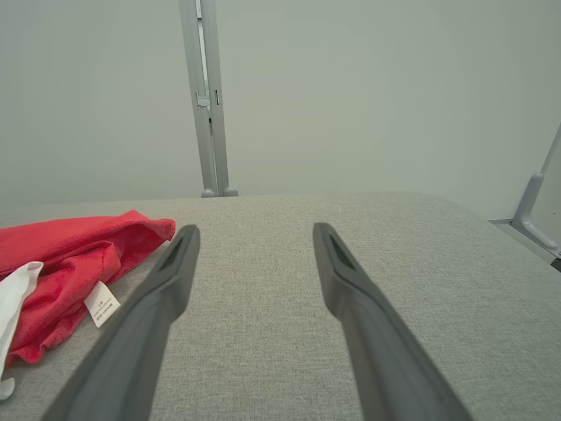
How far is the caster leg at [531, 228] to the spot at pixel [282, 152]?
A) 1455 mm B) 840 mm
B)

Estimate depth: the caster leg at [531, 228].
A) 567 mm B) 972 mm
B)

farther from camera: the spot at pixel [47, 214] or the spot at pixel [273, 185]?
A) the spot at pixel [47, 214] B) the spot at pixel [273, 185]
B)

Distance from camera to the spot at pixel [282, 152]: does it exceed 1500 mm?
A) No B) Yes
A)

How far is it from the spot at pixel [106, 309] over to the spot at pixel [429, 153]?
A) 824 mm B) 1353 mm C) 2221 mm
A)

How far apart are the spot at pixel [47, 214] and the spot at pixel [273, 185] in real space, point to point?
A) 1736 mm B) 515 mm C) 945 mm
B)

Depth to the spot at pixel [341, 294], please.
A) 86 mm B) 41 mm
A)

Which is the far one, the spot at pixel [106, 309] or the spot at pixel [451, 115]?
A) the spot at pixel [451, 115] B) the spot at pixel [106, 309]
A)

